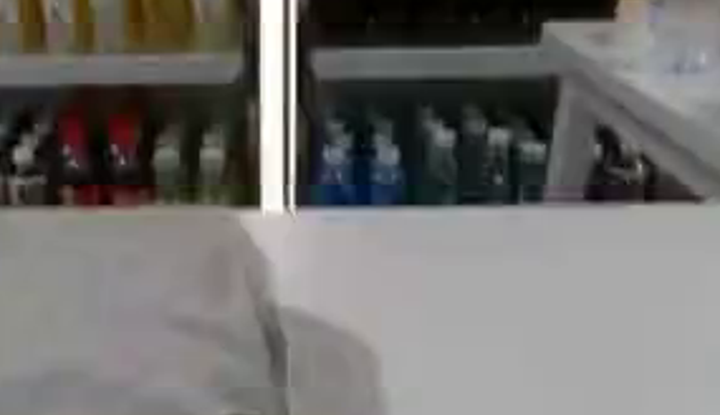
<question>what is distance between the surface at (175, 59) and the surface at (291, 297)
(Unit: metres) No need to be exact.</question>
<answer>Approx. 0.84 m</answer>
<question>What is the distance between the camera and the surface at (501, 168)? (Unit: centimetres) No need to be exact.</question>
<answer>Approx. 130 cm</answer>
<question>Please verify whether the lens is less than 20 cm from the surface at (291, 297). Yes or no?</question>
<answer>No</answer>
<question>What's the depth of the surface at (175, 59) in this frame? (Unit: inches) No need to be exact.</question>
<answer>Approx. 46 in</answer>
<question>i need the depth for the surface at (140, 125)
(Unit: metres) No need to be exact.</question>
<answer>Approx. 1.31 m</answer>
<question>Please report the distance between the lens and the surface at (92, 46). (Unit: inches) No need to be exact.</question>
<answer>Approx. 47 in</answer>
